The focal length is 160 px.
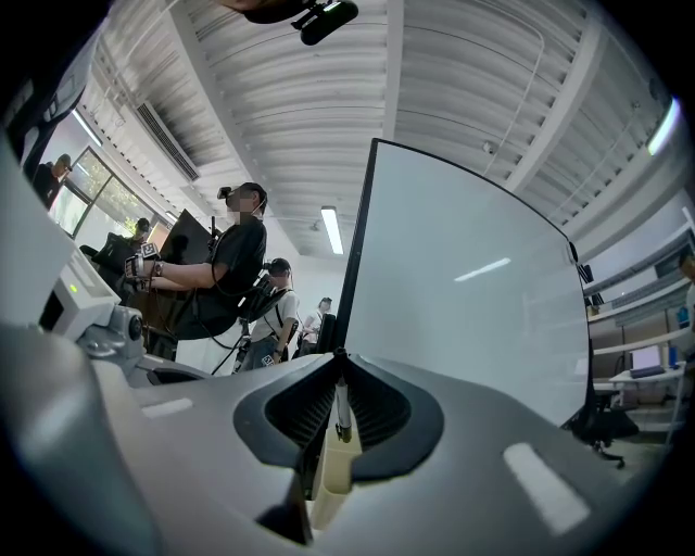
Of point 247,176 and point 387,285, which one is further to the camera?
point 247,176

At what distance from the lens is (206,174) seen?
193.4cm

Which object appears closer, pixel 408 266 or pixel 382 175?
pixel 408 266

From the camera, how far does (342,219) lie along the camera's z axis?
2.714 metres

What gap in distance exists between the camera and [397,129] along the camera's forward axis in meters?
1.261

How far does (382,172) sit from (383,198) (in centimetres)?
10.5

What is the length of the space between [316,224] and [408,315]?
7.807ft

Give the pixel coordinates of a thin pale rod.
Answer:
(341,408)

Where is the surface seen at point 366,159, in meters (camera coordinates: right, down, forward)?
(0.222, -1.321, 1.633)

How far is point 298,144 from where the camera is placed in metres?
1.546

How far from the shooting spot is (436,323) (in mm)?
264

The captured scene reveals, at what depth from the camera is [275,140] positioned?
1495 millimetres

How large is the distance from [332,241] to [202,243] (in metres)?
1.727

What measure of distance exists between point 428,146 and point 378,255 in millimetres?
1847

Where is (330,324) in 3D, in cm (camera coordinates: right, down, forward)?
(-2.4, 7.2, 23.4)

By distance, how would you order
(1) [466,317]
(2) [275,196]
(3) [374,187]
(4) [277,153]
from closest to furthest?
(1) [466,317] → (3) [374,187] → (4) [277,153] → (2) [275,196]

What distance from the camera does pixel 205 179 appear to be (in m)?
2.044

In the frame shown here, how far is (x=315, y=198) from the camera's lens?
2.335 m
